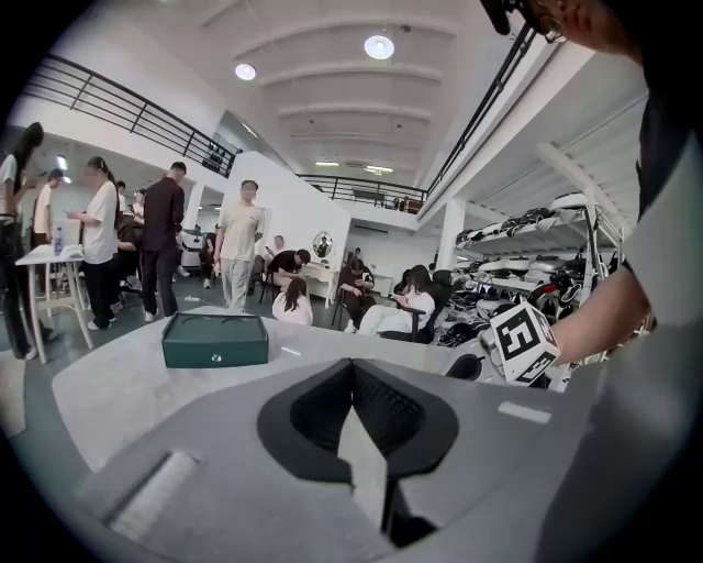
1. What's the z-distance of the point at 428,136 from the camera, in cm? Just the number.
445.0
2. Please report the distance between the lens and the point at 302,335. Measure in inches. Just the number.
22.7
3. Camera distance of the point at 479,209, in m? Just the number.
2.667
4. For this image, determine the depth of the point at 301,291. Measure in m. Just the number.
1.666
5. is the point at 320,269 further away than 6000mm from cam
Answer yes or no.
no
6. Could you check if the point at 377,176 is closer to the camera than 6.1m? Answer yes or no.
no
